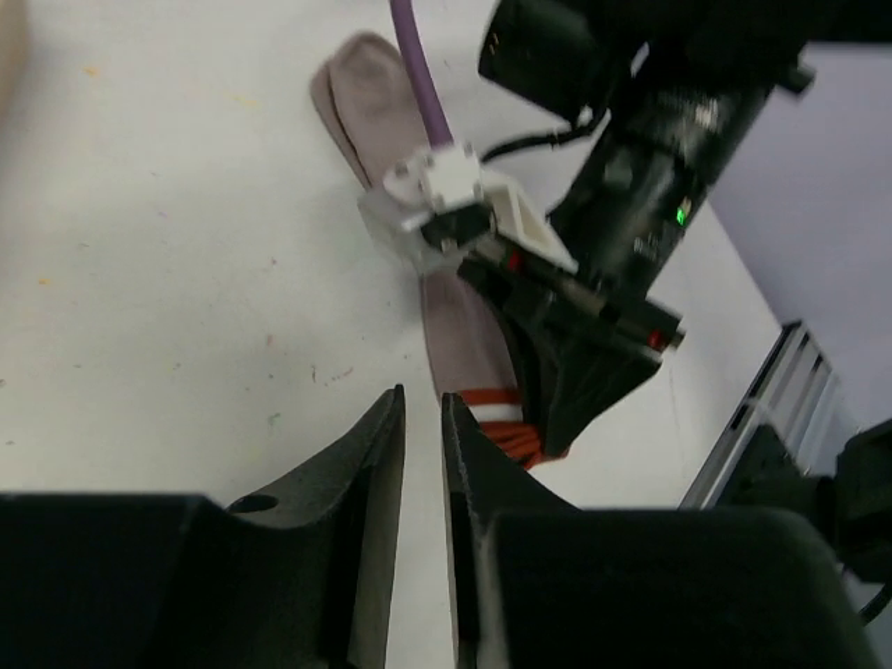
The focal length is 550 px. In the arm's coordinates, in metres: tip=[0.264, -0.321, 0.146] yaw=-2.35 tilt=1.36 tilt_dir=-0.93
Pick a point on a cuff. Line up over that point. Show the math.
Cuff: at (491, 404)
Spot straight below the gripper: (270, 474)
Gap right in the picture ≈ 0.118 m
Gap up in the picture ≈ 0.052 m
Picture right, in the arm's axes = (cos(yaw), sin(yaw)) = (cos(-2.35), sin(-2.35)) = (-0.703, -0.711)
Picture up, in the arm's axes = (-sin(yaw), cos(yaw)) = (0.711, -0.703)
Move = gap right × picture right + gap up × picture up = 0.118 × (-0.703, -0.711) + 0.052 × (0.711, -0.703) = (-0.046, -0.120) m
Target = tip + move = (0.264, -0.321) + (-0.046, -0.120) = (0.218, -0.441) m
Length of the move = √((-0.046)² + (-0.120)²) = 0.129 m
Lined up already (within 0.02 m)? 0.129 ≥ 0.02, so no
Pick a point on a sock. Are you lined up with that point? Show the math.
Sock: at (460, 328)
Spot straight below the gripper: (270, 474)
Gap right in the picture ≈ 0.101 m
Gap up in the picture ≈ 0.100 m
Picture right, in the arm's axes = (cos(yaw), sin(yaw)) = (cos(-2.35), sin(-2.35)) = (-0.703, -0.711)
Picture up, in the arm's axes = (-sin(yaw), cos(yaw)) = (0.711, -0.703)
Move = gap right × picture right + gap up × picture up = 0.101 × (-0.703, -0.711) + 0.100 × (0.711, -0.703) = (0.000, -0.142) m
Target = tip + move = (0.264, -0.321) + (0.000, -0.142) = (0.264, -0.463) m
Length of the move = √(0.000² + (-0.142)²) = 0.142 m
Lined up (within 0.02 m)? 0.142 ≥ 0.02, so no
